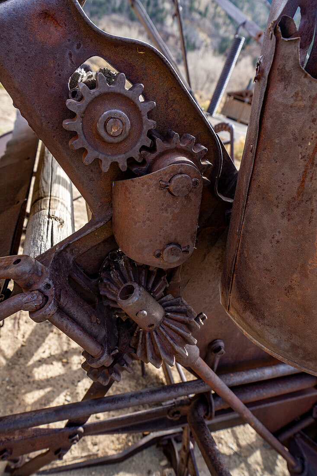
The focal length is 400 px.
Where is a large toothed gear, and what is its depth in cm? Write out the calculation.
Pixel: (110, 122)
Endpoints: (100, 72), (107, 171)
Size in the image = √((107 − 100)² + (171 − 72)²) = 99 px
True size ≈ 11.3 cm
Distance = focal length × true size ÷ size in the image = 400 × 11.3 ÷ 99 = 45.7 cm
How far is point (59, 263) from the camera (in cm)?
52.8
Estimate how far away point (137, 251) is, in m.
0.50
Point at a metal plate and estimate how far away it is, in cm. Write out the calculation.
Pixel: (156, 215)
Endpoints: (134, 259), (181, 164)
Size in the image = √((181 − 134)² + (259 − 164)²) = 106 px
True size ≈ 13.1 cm
Distance = focal length × true size ÷ size in the image = 400 × 13.1 ÷ 106 = 49.4 cm
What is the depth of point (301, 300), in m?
0.45
